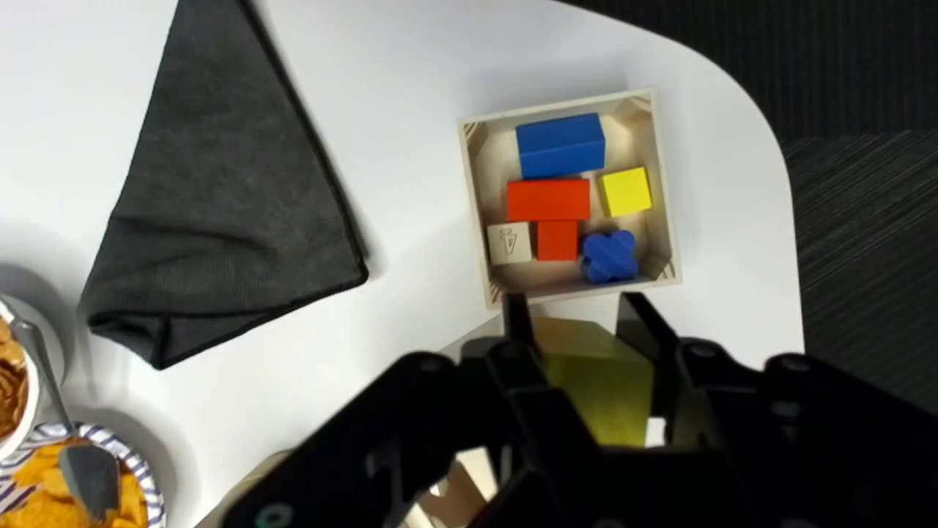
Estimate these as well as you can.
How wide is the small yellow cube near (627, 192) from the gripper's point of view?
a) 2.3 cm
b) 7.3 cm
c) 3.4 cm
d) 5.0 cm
c

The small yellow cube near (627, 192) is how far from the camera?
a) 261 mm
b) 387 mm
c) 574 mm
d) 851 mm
b

